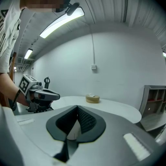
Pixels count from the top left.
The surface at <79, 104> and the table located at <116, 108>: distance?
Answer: Roughly 49.1 cm
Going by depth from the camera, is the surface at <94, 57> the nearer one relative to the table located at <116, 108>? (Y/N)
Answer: N
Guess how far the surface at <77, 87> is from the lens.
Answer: Roughly 105.6 cm
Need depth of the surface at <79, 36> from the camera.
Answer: Roughly 96.5 cm
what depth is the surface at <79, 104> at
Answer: Roughly 67.1 cm
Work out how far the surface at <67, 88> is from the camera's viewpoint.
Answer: Roughly 114.7 cm
